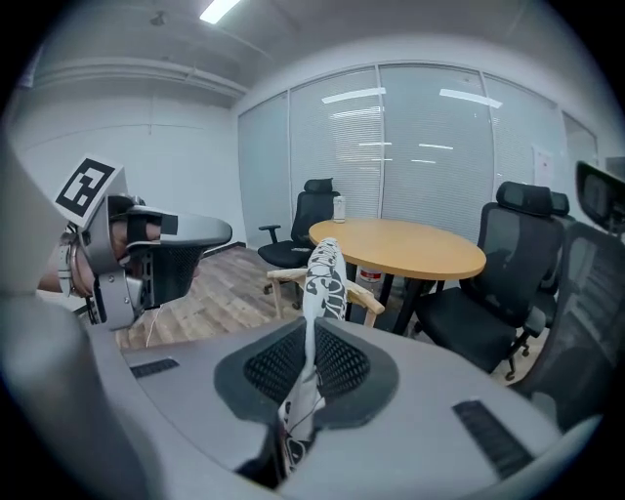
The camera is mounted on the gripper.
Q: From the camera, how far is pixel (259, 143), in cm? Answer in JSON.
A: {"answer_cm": 178.3}
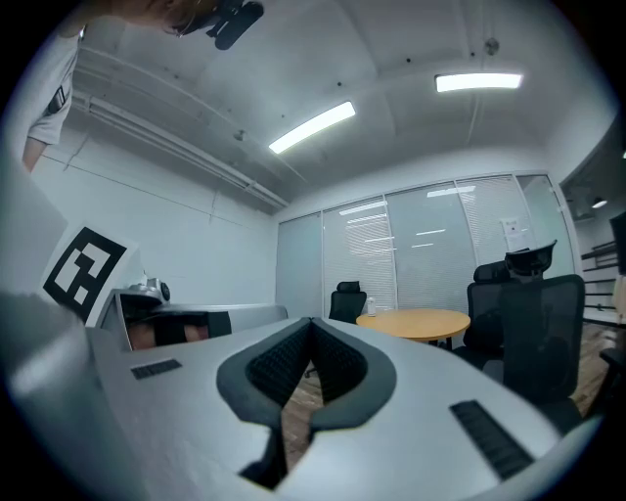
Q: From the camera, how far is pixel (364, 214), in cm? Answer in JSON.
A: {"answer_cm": 216.7}
